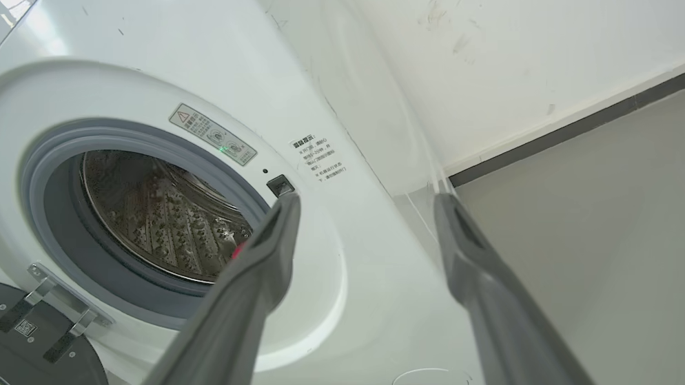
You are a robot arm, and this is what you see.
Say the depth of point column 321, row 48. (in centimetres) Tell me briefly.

Estimated at 33.5 cm.

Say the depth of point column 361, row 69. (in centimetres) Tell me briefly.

Estimated at 47.6 cm.

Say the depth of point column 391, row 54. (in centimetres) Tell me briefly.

Estimated at 85.0 cm.

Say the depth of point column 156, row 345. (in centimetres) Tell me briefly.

Estimated at 57.2 cm.

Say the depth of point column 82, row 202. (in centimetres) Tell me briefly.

Estimated at 50.6 cm.

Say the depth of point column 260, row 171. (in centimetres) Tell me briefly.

Estimated at 35.6 cm.

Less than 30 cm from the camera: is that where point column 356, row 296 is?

nope

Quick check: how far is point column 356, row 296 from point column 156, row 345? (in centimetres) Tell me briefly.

~37.9 cm

